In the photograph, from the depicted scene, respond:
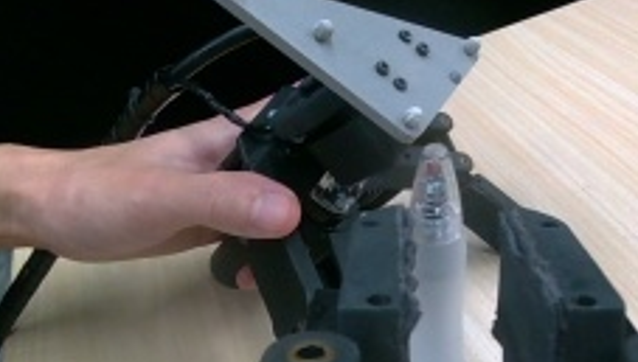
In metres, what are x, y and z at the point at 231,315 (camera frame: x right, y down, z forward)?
(-0.041, 0.065, 0.300)

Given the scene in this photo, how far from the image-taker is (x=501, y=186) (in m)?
0.326

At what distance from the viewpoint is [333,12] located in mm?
186

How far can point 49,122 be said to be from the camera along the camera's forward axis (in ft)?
2.723

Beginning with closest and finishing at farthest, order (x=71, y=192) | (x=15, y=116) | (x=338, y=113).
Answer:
(x=338, y=113)
(x=71, y=192)
(x=15, y=116)

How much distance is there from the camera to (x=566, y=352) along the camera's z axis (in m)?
0.069

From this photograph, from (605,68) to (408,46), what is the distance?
0.259 meters

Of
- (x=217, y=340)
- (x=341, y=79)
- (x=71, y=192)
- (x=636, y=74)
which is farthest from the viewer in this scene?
(x=636, y=74)

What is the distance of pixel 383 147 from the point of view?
0.210 meters

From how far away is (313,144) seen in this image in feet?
0.679

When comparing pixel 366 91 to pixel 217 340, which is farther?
pixel 217 340

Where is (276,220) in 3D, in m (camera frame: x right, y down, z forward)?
(-0.013, 0.013, 0.201)

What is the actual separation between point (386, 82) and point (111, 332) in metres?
0.205

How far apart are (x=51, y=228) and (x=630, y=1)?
43.7cm

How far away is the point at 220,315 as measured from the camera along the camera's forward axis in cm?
30.2

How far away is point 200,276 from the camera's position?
327 millimetres

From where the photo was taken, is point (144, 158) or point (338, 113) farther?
point (144, 158)

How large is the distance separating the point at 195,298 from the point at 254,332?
4.4 centimetres

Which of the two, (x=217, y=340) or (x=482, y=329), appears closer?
(x=482, y=329)

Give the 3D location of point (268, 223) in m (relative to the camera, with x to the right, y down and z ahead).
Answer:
(-0.016, 0.014, 0.201)

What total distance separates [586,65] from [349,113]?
0.273 m

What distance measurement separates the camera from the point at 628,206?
11.44 inches

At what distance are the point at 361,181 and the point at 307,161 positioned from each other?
0.066 feet
